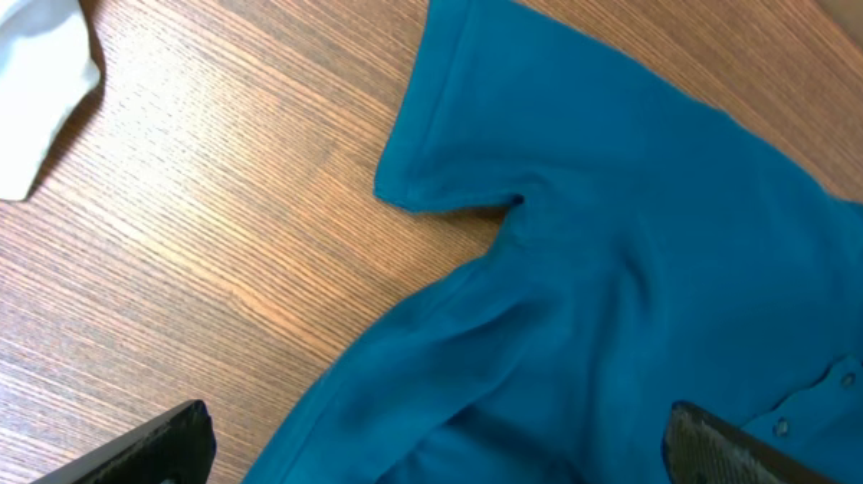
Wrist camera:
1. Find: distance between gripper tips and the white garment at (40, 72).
23.2 cm
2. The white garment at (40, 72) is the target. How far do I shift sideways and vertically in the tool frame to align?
17.3 cm to the left / 5.7 cm up
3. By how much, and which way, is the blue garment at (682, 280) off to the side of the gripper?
14.3 cm to the right
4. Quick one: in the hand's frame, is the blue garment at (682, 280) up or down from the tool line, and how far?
6.1 cm down
